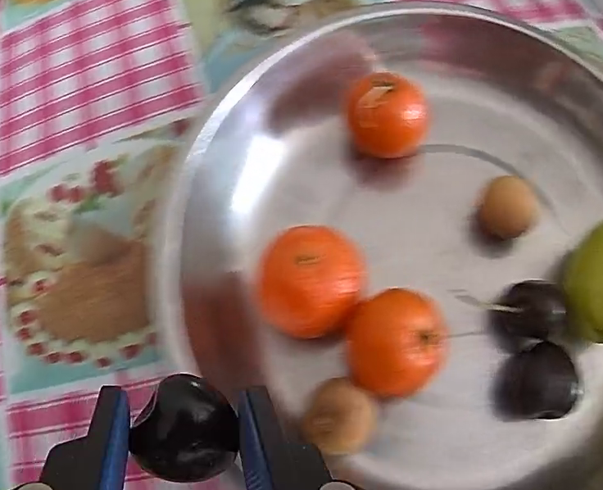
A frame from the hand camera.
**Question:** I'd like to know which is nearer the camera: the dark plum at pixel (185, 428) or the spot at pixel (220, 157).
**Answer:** The dark plum at pixel (185, 428)

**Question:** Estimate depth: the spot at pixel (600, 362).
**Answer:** 18.5 centimeters

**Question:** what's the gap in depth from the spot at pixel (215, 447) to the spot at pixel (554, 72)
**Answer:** 10.0 centimeters

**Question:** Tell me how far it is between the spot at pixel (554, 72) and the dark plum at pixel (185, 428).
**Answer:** 22.3 centimeters

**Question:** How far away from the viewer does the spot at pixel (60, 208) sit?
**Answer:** 23.0 centimeters

